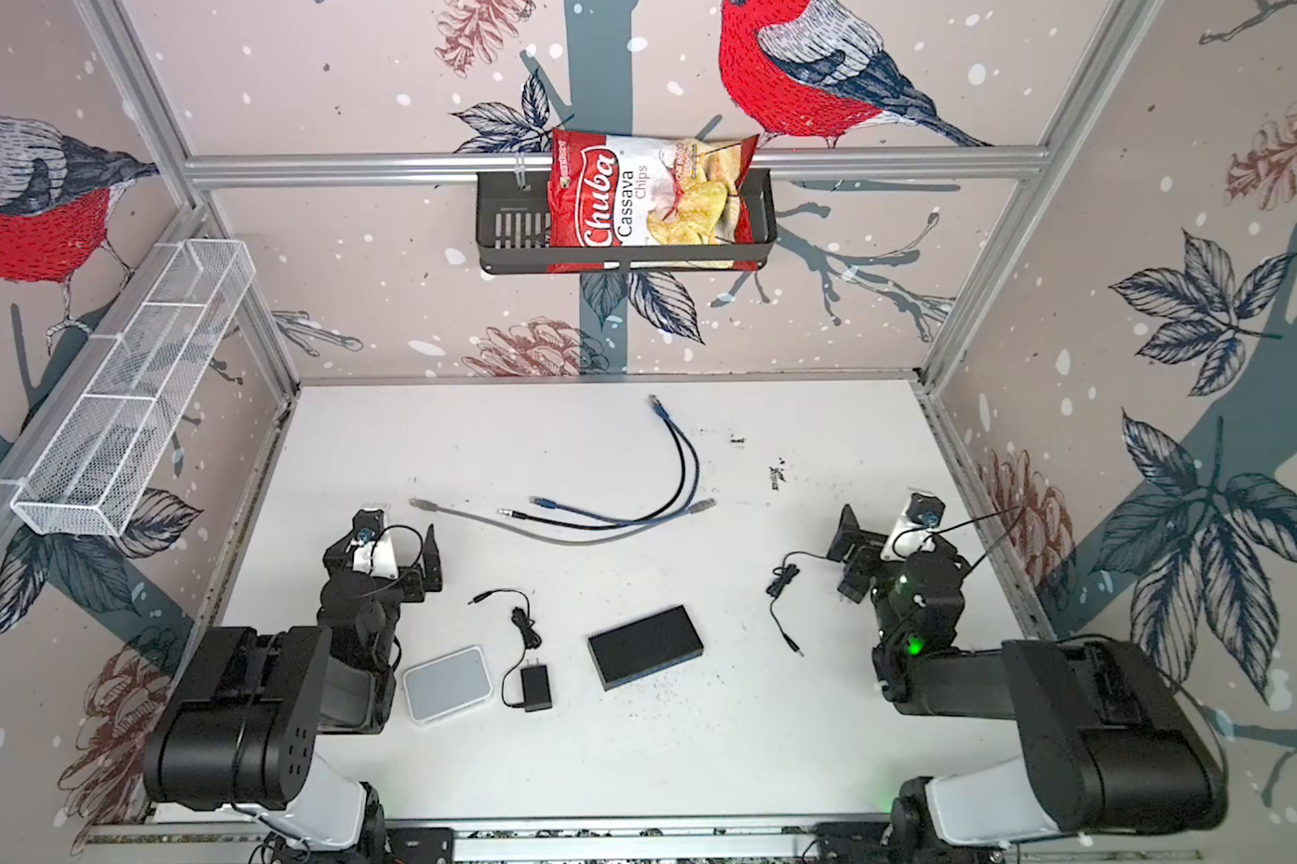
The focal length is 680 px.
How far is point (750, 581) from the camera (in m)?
0.968
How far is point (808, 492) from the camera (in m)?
1.095
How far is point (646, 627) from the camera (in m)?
0.912
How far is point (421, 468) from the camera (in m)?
1.120
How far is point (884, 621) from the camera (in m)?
0.764
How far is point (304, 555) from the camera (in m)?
1.014
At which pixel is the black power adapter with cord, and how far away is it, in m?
(534, 677), 0.866 m
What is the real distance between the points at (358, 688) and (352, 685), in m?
0.017
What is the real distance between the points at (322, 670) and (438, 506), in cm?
56.0
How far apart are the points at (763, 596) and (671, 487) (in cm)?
22.4
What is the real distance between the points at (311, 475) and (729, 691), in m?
0.723
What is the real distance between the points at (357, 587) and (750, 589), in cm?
54.5
